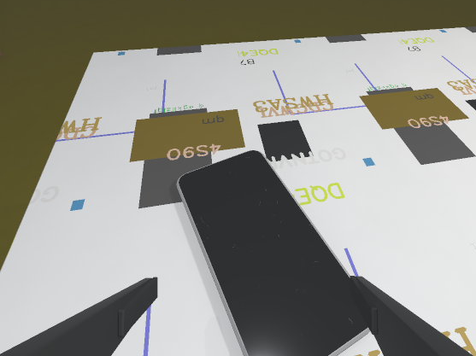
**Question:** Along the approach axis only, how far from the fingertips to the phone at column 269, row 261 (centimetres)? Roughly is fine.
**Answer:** 5

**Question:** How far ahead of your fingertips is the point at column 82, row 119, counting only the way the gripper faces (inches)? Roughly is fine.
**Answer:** 6

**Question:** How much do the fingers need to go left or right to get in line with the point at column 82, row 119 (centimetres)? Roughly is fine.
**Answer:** left 18

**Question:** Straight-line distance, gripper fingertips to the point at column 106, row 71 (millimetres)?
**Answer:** 332

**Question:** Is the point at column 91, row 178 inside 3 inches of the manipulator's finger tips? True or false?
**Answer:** False

